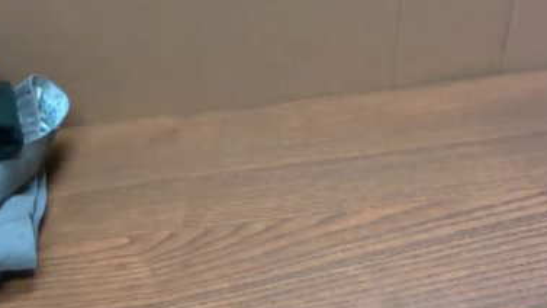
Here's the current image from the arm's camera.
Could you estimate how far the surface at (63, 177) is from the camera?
19.3 in
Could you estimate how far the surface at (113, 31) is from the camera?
21.6 in
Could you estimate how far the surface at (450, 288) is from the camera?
13.0 in
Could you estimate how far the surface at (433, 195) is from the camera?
16.8 in
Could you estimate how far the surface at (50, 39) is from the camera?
21.3 in
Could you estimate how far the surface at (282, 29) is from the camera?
22.9 in
